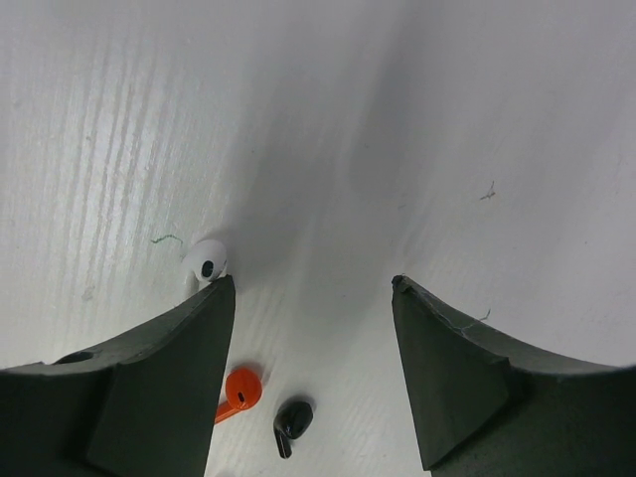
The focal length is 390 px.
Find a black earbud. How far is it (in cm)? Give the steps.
Pixel: (294, 416)
Edges: (275, 418), (301, 434)
Apparent span = √((301 - 275)² + (434 - 418)²) = 31 px
True span ≈ 1.4 cm
Depth = focal length · true span / apparent span = 390 · 1.4 / 31 = 17.6 cm
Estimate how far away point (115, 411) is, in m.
0.061
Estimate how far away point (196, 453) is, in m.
0.102
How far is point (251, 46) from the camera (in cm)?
12.3
